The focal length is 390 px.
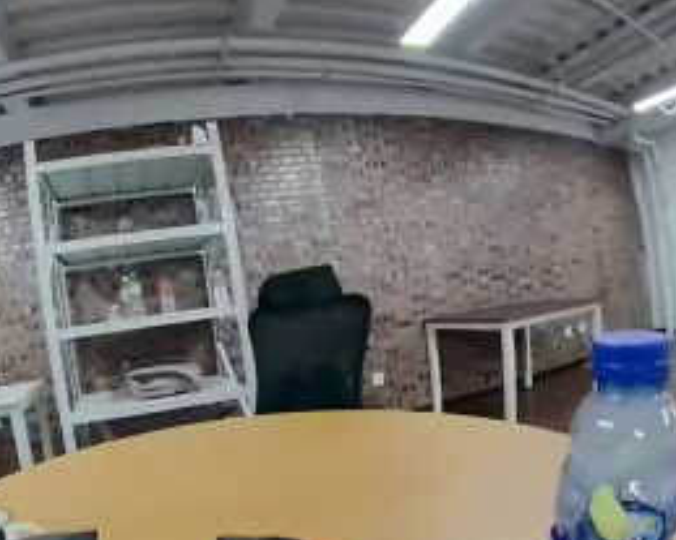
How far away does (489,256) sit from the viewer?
139.67 inches

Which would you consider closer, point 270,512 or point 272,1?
point 270,512

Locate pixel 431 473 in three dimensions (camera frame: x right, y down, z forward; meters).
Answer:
(0.141, 0.261, 0.520)

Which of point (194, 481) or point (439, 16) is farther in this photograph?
point (439, 16)

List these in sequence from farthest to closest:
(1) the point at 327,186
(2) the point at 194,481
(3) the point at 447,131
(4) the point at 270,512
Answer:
1. (3) the point at 447,131
2. (1) the point at 327,186
3. (2) the point at 194,481
4. (4) the point at 270,512

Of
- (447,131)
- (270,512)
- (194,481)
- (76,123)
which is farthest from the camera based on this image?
(447,131)

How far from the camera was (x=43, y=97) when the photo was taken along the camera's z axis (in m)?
2.045

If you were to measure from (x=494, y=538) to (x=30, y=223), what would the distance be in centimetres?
261.2

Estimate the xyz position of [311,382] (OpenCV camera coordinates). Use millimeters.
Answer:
(-82, 415, 1481)

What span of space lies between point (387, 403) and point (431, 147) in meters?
2.006

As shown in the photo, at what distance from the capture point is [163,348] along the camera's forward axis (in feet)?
7.126

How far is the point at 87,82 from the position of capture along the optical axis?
194.3 cm

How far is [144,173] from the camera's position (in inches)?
75.94

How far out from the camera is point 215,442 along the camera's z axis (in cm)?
67.4

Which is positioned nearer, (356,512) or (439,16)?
(356,512)

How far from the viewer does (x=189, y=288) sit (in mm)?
2297

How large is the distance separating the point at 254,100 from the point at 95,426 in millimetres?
2400

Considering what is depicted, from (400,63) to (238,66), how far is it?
3.832 feet

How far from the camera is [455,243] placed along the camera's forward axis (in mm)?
3377

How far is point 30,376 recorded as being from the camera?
1808 mm

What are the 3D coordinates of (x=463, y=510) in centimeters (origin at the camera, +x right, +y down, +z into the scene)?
(15.7, 25.3, 42.0)

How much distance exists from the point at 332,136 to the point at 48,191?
198.4cm

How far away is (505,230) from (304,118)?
6.434ft
